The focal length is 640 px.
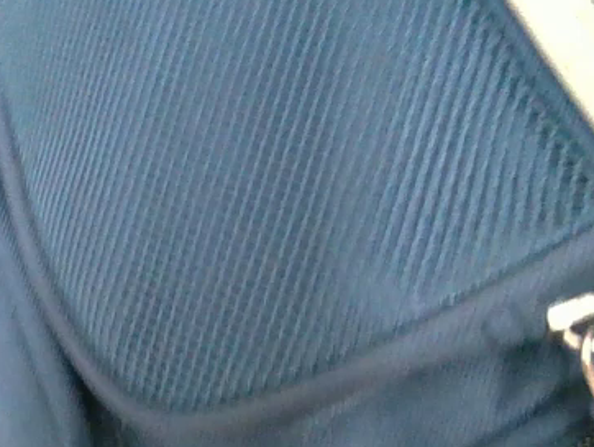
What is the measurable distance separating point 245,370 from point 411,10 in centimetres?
6.7

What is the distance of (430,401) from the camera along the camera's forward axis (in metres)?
0.12

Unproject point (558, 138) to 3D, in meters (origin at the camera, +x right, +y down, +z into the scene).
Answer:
(0.039, -0.012, 0.102)

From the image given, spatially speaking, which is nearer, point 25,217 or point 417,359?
point 417,359

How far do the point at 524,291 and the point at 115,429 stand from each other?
0.10 m

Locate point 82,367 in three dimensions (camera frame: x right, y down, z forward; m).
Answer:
(-0.043, 0.029, 0.124)

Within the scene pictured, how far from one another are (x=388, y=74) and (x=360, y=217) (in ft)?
0.08

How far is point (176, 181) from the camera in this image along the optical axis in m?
0.12

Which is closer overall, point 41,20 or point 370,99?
point 370,99

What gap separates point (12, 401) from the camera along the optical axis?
14.5 centimetres

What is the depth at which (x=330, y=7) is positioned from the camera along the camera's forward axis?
4.68 inches

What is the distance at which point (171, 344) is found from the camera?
0.383 ft

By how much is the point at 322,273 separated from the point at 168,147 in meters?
0.04

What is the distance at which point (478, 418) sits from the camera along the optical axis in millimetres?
117

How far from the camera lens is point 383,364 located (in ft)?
0.34

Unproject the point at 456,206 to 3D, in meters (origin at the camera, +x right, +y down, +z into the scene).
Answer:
(0.025, -0.002, 0.104)

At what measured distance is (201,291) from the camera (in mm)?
117

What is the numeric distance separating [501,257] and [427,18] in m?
0.04

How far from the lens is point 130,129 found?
131 millimetres

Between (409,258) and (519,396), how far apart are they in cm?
3.4

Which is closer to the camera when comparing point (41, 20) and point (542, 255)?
point (542, 255)
